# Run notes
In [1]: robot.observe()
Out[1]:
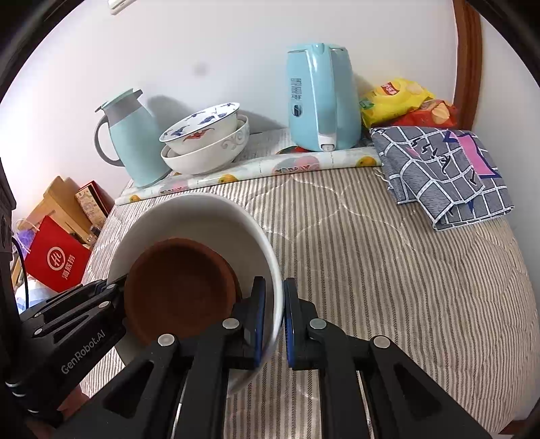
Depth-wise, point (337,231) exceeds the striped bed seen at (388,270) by 4.7 centimetres.
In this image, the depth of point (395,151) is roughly 25.1 centimetres.
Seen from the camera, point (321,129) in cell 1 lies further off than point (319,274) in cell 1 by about 6.3 centimetres.
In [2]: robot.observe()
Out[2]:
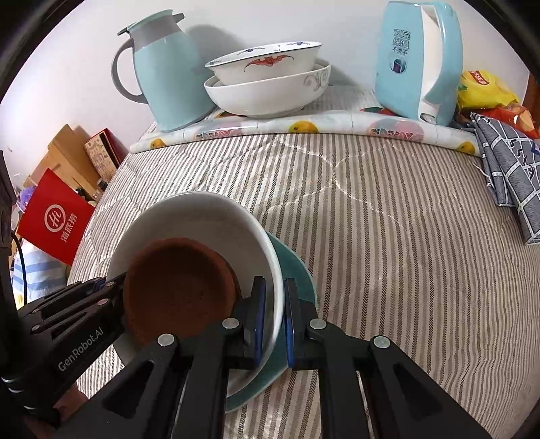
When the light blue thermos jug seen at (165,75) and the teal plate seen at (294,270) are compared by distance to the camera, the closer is the teal plate.
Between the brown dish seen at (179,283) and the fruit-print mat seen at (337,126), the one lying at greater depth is the fruit-print mat.
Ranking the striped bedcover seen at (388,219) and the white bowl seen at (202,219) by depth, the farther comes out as the striped bedcover.
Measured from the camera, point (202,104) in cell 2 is 31.1 centimetres away.
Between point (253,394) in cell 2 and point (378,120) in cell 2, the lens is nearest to point (253,394) in cell 2.
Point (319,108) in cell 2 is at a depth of 28.1 centimetres.
